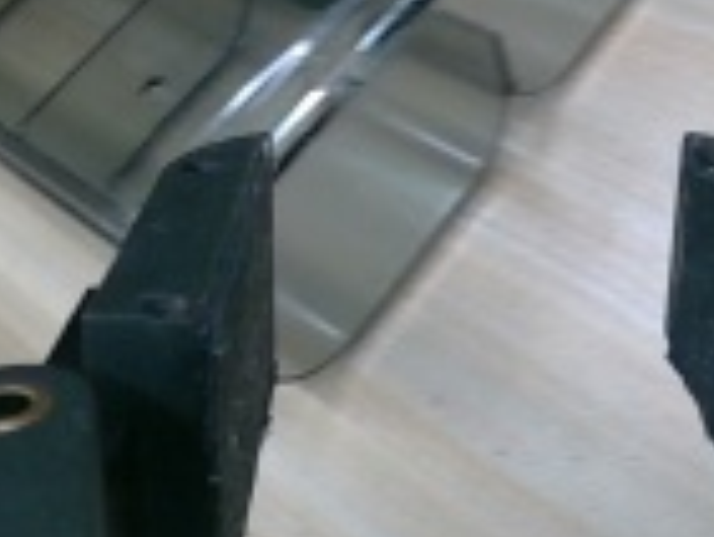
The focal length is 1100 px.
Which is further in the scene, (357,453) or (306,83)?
(357,453)

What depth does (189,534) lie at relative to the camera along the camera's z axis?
2.97 inches

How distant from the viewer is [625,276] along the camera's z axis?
0.552 ft

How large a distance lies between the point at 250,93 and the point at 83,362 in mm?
77

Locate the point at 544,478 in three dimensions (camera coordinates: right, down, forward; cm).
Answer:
(2.6, 2.9, 15.7)

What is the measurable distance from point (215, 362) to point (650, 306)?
0.11 m

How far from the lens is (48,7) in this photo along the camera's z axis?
23.6 cm

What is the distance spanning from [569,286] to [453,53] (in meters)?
0.04

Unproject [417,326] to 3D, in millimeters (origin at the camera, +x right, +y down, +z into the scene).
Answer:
(10, 9, 174)

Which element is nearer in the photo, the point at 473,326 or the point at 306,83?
the point at 306,83

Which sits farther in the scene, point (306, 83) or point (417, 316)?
point (417, 316)

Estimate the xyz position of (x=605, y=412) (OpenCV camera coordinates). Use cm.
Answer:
(3.5, 2.0, 15.9)

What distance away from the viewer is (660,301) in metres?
0.17

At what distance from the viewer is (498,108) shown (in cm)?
17.5

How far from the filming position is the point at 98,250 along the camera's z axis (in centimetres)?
20.1

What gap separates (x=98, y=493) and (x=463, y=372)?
0.362 feet

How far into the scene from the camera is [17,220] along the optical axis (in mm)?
210

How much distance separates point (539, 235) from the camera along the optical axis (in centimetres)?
17.6

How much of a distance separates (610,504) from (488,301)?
0.119 feet

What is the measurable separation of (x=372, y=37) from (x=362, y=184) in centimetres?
2.1

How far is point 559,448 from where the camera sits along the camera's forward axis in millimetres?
159
